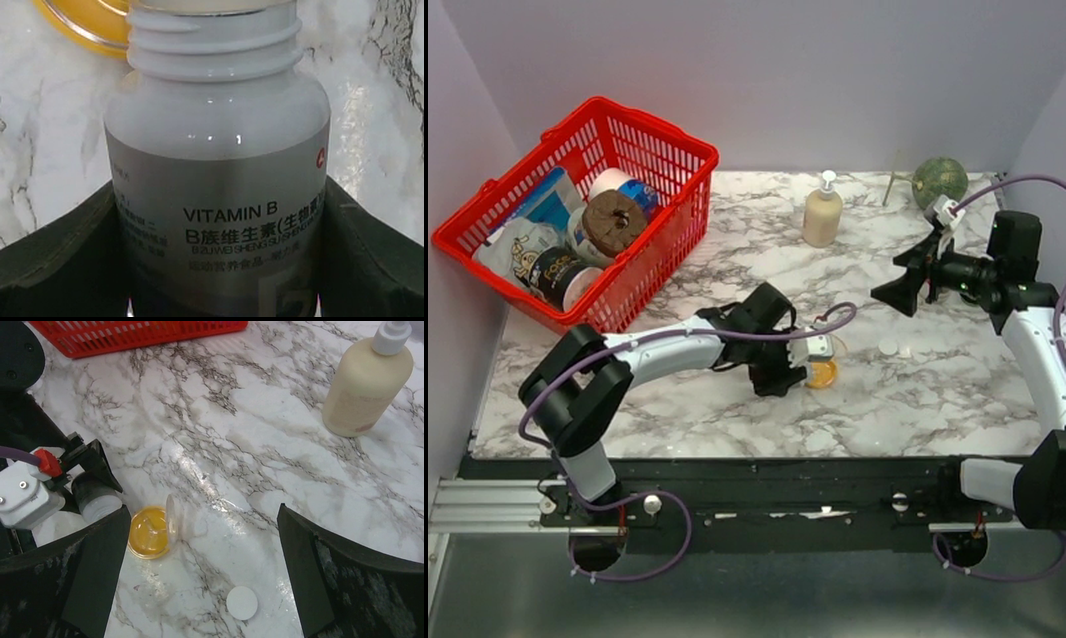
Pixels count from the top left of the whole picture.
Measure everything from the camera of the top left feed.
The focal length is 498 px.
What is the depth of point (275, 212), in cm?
9.8
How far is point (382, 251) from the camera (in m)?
0.09
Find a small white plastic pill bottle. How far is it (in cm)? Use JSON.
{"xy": [218, 142], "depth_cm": 9.0}
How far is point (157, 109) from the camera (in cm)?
9.3
